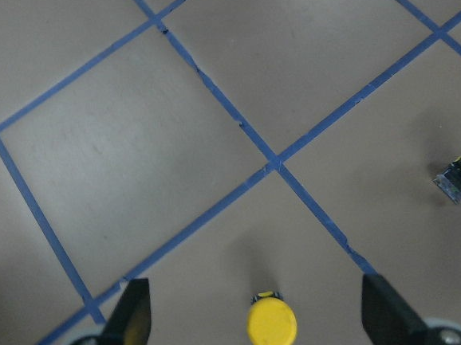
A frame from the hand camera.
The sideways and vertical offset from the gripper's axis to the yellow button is 2.3 centimetres right and 8.3 centimetres down.
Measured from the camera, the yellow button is 28.9 centimetres away.
